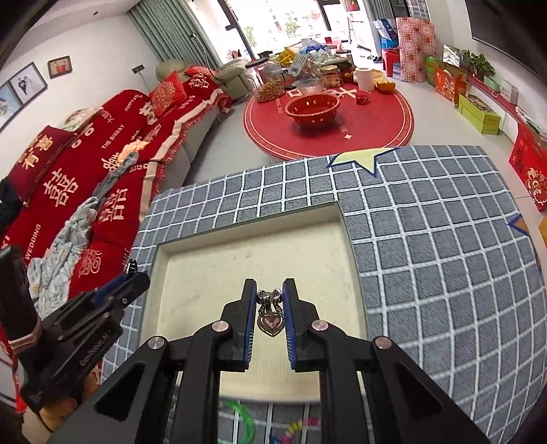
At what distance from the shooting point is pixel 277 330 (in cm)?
11.6

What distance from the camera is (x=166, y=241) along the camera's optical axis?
0.314 metres

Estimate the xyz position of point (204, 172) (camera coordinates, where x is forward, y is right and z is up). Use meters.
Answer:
(1.500, -0.478, 0.464)

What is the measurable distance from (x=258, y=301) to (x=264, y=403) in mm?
149

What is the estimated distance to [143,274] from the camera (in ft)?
0.591

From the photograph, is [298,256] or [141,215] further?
[141,215]

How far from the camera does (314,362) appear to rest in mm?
60

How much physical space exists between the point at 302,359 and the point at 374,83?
956 millimetres

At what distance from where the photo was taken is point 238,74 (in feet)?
5.732

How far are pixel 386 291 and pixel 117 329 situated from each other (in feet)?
0.828

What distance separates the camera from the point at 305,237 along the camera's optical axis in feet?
0.868

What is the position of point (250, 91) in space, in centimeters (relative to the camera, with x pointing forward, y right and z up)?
(196.6, -19.3, 158.9)

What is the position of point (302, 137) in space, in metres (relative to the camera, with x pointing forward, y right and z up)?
(0.591, 0.105, 0.294)

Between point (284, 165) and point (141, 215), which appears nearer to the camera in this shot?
point (284, 165)

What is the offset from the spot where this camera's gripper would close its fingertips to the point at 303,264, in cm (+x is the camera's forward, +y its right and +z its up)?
(11.6, 4.2, -0.1)

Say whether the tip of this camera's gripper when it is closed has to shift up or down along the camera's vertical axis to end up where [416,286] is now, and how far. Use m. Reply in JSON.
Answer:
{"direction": "down", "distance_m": 0.021}

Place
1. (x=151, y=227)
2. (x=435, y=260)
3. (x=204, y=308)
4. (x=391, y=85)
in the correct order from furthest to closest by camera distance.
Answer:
(x=391, y=85)
(x=151, y=227)
(x=204, y=308)
(x=435, y=260)

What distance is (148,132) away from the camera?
1.405m

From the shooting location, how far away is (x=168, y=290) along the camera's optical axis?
0.300 meters

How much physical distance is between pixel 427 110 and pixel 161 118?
2.190 metres

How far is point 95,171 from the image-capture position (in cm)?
108.1

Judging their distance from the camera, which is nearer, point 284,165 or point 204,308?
point 204,308

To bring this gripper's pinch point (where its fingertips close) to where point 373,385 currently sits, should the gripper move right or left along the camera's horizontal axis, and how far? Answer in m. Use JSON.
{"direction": "right", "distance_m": 0.033}

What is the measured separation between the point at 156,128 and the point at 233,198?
1438 millimetres

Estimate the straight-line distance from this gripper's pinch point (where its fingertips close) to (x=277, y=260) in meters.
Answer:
0.132

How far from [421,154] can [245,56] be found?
4.382 meters

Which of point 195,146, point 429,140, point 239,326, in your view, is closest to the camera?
point 239,326
